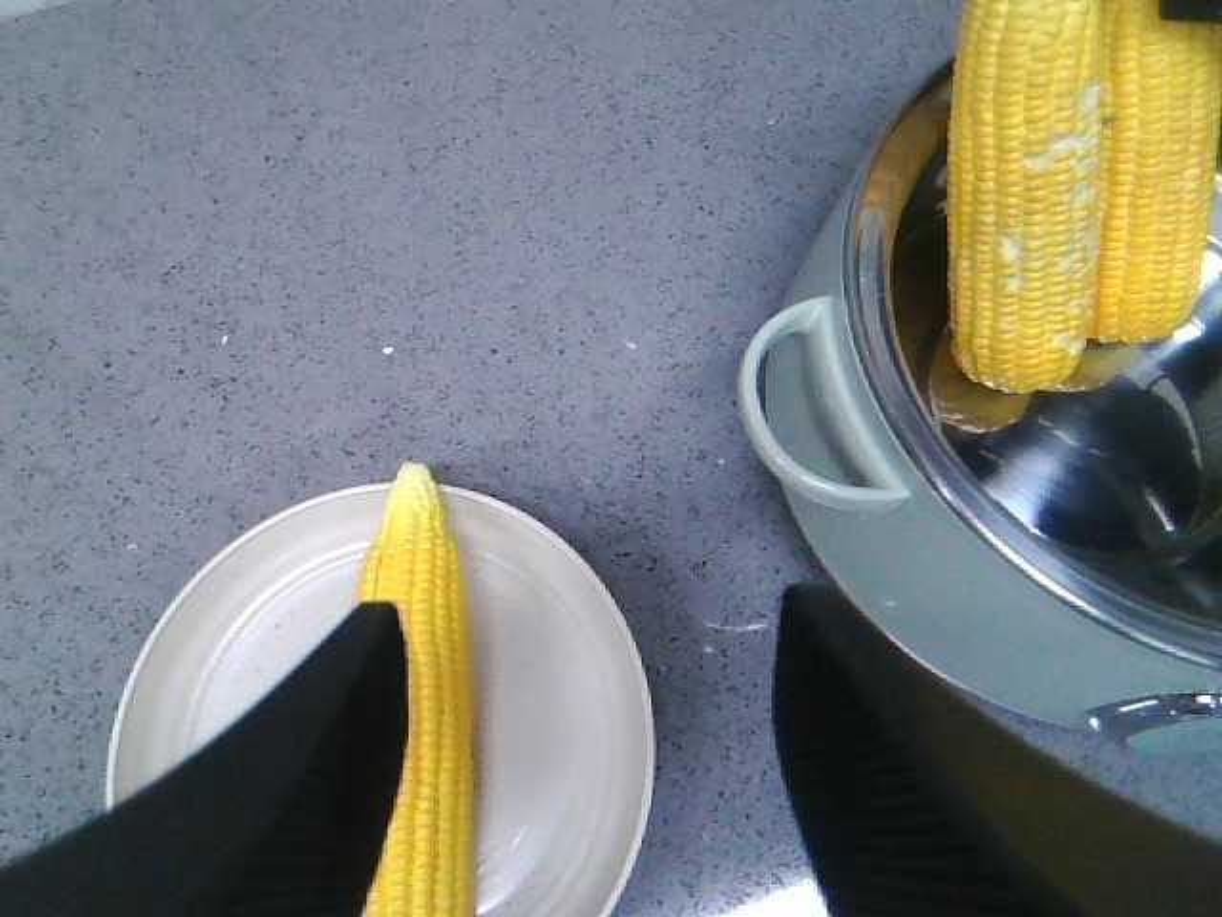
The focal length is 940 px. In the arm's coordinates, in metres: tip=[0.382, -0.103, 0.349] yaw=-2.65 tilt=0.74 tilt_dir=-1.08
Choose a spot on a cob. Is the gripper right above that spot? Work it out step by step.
Cob: at (426, 868)
Going straight down, the gripper lands at: (572, 738)
Offset right in the picture: about -0.047 m
Offset up in the picture: about -0.042 m
Picture right, in the arm's axes = (cos(yaw), sin(yaw)) = (cos(-2.65), sin(-2.65)) = (-0.882, -0.472)
Picture up, in the arm's axes = (-sin(yaw), cos(yaw)) = (0.472, -0.882)
Move = offset right * picture right + offset up * picture up = -0.047 * (-0.882, -0.472) + (-0.042) * (0.472, -0.882) = (0.022, 0.059) m
Goal = tip + move = (0.382, -0.103) + (0.022, 0.059) = (0.404, -0.044) m
Distance to move = sqrt(0.022^2 + 0.059^2) = 0.063 m
Lined up (within 0.02 m)? 0.063 >= 0.02, so no
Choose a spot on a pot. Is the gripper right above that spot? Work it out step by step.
Pot: at (1028, 539)
Going straight down, the gripper lands at: (572, 738)
Offset right in the picture: about 0.129 m
Offset up in the picture: about 0.050 m
Picture right, in the arm's axes = (cos(yaw), sin(yaw)) = (cos(-2.65), sin(-2.65)) = (-0.882, -0.472)
Picture up, in the arm's axes = (-sin(yaw), cos(yaw)) = (0.472, -0.882)
Move = offset right * picture right + offset up * picture up = 0.129 * (-0.882, -0.472) + 0.050 * (0.472, -0.882) = (-0.090, -0.105) m
Goal = tip + move = (0.382, -0.103) + (-0.090, -0.105) = (0.292, -0.208) m
Distance to move = sqrt((-0.090)^2 + (-0.105)^2) = 0.138 m
Lined up (within 0.02 m)? 0.138 >= 0.02, so no
